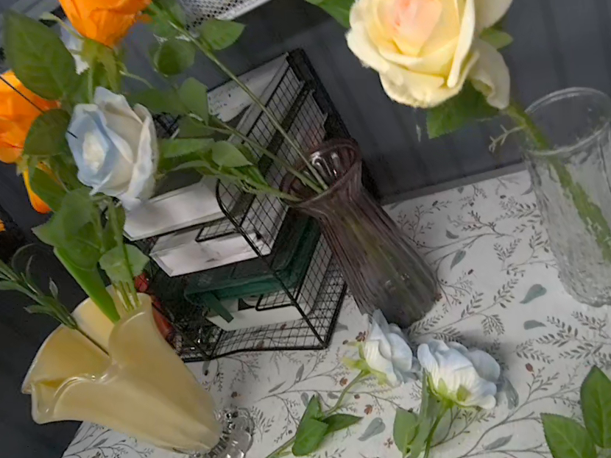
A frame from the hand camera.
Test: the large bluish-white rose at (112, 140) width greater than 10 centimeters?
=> nope
